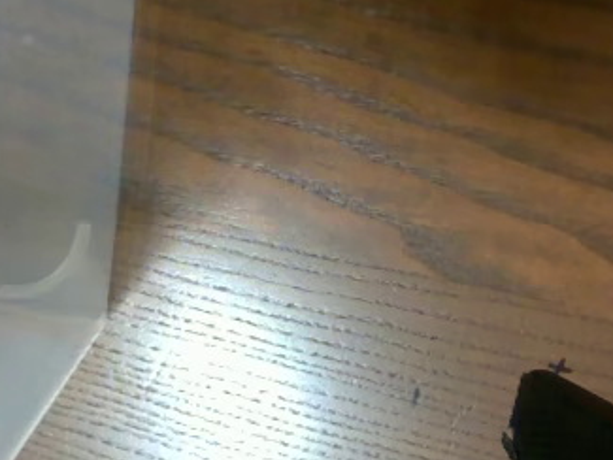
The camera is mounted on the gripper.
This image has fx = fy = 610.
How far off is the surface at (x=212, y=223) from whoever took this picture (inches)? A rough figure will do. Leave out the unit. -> 7
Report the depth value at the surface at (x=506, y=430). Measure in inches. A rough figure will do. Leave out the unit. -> 7
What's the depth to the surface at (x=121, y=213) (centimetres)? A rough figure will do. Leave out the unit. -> 17
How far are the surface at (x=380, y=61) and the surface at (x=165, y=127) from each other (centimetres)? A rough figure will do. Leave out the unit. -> 6
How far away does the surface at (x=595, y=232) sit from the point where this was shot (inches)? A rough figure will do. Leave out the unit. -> 7
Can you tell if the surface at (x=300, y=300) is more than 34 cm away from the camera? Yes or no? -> No
